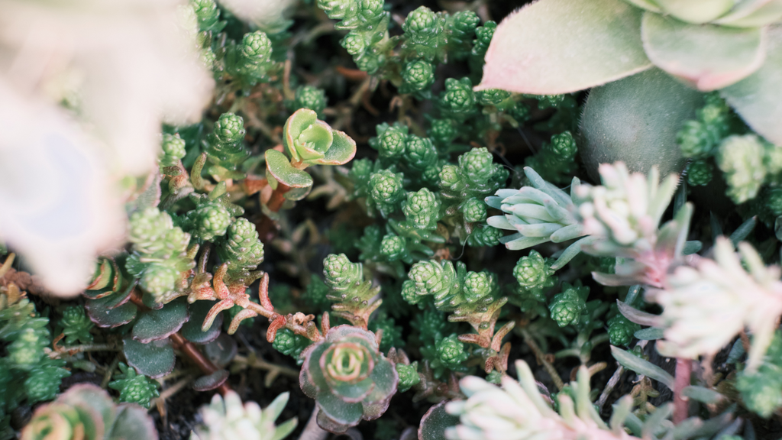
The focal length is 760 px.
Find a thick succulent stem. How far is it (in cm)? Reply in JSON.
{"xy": [680, 387], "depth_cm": 17.3}
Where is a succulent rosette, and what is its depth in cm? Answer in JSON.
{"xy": [347, 378], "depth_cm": 17.2}
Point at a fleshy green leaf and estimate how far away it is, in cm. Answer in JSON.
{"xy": [702, 50], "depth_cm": 17.5}
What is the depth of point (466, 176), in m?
0.206
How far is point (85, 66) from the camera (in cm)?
18.5
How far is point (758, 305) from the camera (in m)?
0.150
